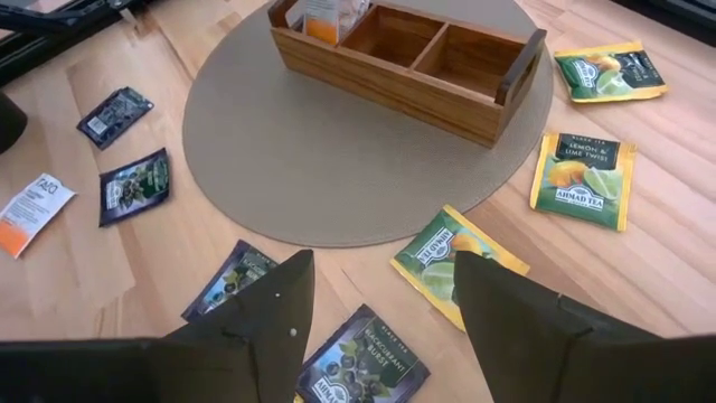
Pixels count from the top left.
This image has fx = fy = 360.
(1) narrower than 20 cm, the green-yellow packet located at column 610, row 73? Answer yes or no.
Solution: yes
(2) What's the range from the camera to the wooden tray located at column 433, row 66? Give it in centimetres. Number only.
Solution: 33.0
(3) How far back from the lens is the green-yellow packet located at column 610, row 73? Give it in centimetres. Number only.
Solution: 31.5
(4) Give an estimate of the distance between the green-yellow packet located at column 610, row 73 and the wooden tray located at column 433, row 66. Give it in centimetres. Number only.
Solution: 15.3
